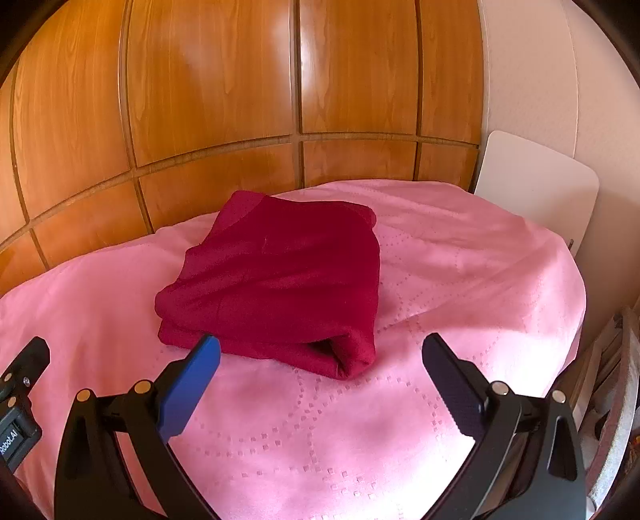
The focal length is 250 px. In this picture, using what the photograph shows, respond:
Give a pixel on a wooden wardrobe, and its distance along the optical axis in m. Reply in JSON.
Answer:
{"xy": [220, 100], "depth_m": 0.447}

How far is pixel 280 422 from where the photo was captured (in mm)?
179

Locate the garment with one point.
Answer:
[280,280]

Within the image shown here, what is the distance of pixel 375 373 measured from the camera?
8.71 inches

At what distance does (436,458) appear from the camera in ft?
0.484

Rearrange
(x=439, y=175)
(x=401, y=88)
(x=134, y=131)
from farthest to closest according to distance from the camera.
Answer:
1. (x=439, y=175)
2. (x=401, y=88)
3. (x=134, y=131)

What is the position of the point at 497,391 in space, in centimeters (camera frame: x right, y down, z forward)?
(6.1, 4.3, 6.1)

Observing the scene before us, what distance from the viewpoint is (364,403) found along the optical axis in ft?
0.648

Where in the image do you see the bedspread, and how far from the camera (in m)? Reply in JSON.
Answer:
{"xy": [460, 260], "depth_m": 0.366}

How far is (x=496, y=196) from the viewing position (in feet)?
2.388

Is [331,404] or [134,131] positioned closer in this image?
[331,404]

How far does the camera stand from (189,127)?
1.486ft

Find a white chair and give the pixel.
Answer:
[536, 184]

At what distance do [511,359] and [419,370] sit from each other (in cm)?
12.7

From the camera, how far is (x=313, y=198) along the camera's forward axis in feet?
1.957

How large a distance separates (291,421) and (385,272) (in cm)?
24.1

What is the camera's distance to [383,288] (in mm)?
319

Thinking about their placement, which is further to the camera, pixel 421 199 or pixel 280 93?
pixel 421 199

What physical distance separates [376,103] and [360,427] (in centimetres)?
74.9

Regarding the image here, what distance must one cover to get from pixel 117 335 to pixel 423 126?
93.0 centimetres

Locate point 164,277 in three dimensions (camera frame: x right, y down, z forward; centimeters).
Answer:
(-25.8, 1.8, 35.2)
